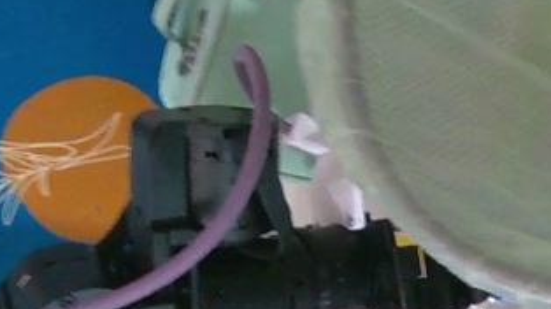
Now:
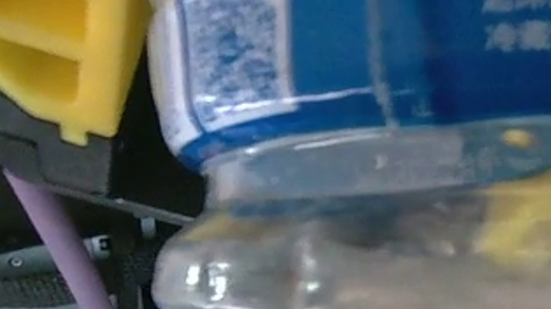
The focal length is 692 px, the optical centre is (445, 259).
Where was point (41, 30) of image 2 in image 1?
out of view
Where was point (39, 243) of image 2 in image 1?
out of view
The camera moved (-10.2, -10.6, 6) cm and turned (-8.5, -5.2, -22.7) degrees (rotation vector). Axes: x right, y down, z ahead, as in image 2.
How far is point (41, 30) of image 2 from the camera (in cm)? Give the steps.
Match in image 1: out of view, so can't triangulate
Estimated depth ≈ 8.0 cm
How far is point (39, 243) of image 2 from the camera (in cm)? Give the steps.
Match in image 1: out of view, so can't triangulate
Estimated depth ≈ 18.2 cm
